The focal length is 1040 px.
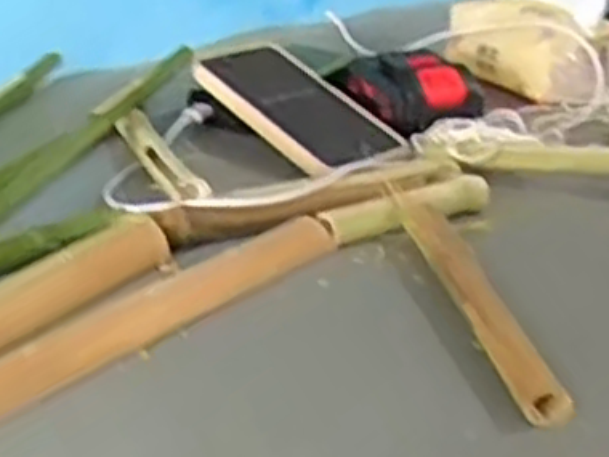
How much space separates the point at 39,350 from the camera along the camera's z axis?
19.46 inches

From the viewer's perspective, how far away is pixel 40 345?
19.51 inches

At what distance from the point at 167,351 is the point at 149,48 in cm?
101.0

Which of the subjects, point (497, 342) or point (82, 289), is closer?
point (497, 342)

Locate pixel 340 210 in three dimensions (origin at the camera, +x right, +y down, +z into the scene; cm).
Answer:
(2.2, -1.1, 62.2)

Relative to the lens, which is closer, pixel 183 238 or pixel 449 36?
pixel 183 238

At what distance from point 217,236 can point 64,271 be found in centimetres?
9.7

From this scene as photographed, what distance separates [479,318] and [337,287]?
0.093 m

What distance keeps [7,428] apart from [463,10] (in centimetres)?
60.4

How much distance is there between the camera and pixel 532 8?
87.0 centimetres

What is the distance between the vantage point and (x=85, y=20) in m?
1.379

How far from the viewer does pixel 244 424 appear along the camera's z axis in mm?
467

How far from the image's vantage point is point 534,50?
2.726ft

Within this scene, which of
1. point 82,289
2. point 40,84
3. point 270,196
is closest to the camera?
point 82,289

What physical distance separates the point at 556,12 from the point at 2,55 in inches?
30.18

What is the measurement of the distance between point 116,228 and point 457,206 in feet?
0.706

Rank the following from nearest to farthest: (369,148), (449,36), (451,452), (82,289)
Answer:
(451,452) → (82,289) → (369,148) → (449,36)

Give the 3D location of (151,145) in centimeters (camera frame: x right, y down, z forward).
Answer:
(-10.4, -5.6, 69.7)

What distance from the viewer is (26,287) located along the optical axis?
538 millimetres

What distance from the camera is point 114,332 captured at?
1.699 feet

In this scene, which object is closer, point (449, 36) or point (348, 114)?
point (348, 114)

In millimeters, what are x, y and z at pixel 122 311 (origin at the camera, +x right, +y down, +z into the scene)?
(-93, 43, 527)

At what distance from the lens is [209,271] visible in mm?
561
